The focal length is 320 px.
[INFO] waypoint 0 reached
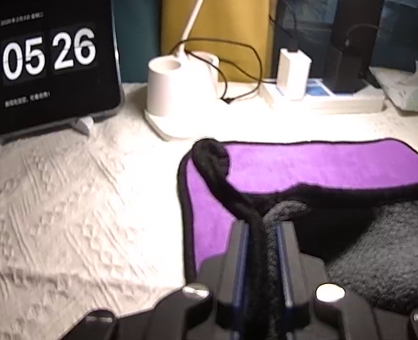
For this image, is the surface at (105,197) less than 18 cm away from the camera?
no
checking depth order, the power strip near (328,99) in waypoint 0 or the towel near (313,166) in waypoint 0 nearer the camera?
the towel
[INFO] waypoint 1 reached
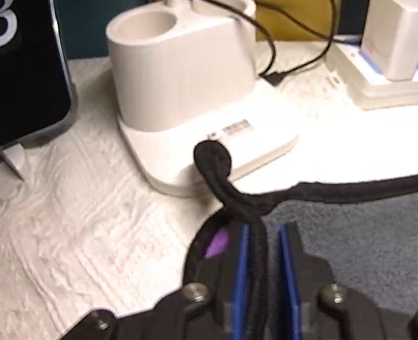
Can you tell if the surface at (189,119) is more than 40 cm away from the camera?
no
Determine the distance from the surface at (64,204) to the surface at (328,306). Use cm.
14.8 cm
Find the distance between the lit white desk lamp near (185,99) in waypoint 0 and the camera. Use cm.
37.1 cm
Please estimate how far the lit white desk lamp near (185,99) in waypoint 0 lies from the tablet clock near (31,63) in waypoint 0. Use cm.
20.5 cm
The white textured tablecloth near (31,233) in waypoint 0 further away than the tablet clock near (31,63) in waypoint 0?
no
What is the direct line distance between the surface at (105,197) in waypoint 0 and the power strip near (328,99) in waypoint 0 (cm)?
31.5 cm
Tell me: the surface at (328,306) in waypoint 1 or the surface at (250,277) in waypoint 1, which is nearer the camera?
the surface at (328,306) in waypoint 1
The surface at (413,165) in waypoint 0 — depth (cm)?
31.4 cm
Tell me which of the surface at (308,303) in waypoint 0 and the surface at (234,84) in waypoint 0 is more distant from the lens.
the surface at (234,84) in waypoint 0
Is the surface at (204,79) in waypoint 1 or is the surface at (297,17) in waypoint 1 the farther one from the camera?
the surface at (297,17) in waypoint 1
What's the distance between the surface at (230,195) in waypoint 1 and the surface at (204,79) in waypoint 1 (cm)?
7.2 cm
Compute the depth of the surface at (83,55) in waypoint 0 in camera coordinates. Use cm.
35.4 cm
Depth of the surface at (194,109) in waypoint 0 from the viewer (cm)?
38.3 cm
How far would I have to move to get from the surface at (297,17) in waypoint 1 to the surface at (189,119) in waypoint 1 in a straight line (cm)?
12.3 cm
